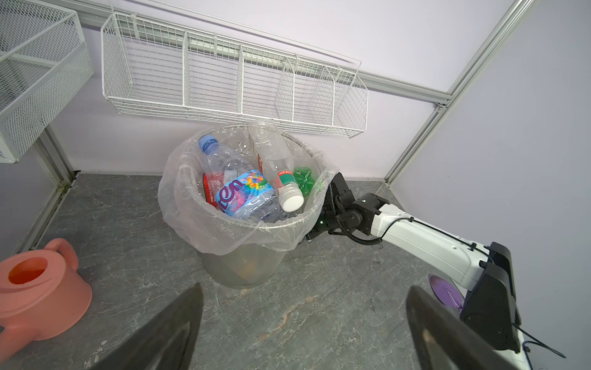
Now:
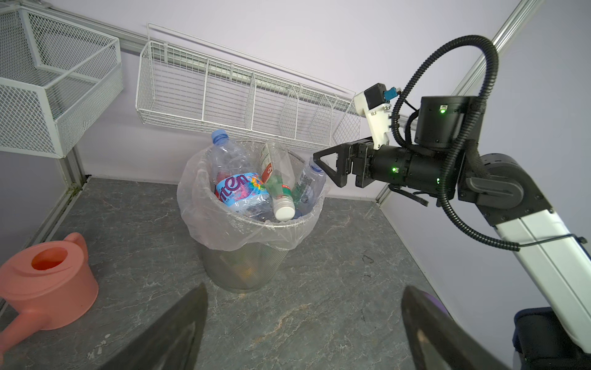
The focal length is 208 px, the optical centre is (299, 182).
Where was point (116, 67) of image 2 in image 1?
[79, 46]
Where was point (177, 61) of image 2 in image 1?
[151, 36]
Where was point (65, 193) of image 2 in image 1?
[54, 191]
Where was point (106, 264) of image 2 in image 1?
[99, 266]
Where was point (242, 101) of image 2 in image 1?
[231, 79]
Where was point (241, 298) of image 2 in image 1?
[243, 294]
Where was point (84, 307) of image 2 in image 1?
[77, 315]
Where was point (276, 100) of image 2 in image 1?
[270, 76]
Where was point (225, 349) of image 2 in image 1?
[228, 349]
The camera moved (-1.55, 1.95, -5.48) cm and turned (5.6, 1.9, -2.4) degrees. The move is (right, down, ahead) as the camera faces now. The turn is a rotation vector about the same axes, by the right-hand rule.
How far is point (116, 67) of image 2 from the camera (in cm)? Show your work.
Match in image 1: (79, 46)
Lens distortion: small, but non-square pixels can throw off triangulation
Depth by eye ≈ 44.2 cm
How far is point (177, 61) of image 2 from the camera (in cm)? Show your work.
Match in image 1: (151, 36)
Lens distortion: small, but non-square pixels can throw off triangulation
Depth by eye ≈ 50.4 cm
